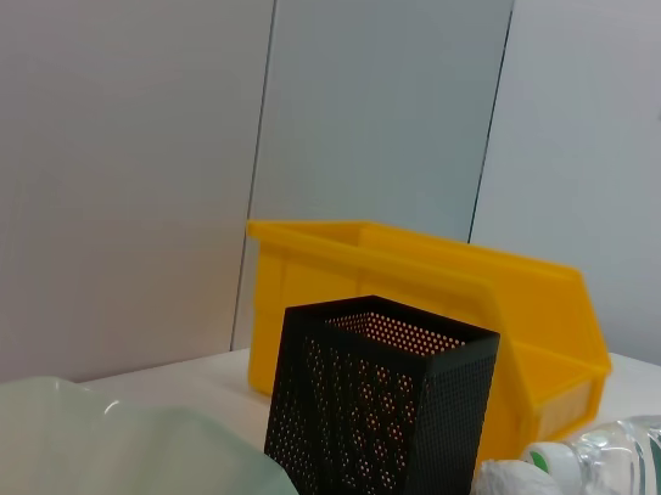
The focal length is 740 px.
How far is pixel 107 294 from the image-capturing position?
19.53 inches

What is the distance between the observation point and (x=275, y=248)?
0.511m

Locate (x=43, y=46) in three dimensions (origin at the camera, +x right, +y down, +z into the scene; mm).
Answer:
(-162, -113, 423)

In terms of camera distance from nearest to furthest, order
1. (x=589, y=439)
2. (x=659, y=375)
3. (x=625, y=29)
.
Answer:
1. (x=589, y=439)
2. (x=659, y=375)
3. (x=625, y=29)

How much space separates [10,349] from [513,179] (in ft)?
2.073

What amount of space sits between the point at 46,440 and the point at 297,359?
12.0cm

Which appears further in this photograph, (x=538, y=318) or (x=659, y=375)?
(x=659, y=375)

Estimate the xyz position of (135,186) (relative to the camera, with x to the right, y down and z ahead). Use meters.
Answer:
(-0.129, -0.040, 0.493)

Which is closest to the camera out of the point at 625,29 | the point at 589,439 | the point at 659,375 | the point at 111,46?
the point at 589,439

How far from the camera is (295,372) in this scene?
0.314 meters

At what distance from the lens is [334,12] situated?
61.7 centimetres

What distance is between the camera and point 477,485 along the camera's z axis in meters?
0.344

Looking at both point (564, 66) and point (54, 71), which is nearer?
point (54, 71)

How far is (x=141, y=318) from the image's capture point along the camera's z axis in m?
0.524

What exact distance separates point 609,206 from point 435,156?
0.729 feet

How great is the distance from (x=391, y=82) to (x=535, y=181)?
27.6 cm

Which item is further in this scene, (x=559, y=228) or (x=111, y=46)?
(x=559, y=228)

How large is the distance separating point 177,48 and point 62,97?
9.1cm

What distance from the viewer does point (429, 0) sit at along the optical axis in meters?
0.731

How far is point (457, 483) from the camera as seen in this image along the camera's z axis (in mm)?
328

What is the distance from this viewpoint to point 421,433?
28.9cm

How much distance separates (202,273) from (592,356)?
284mm

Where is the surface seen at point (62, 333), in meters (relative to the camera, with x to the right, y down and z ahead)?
(-0.171, 0.055, 0.476)
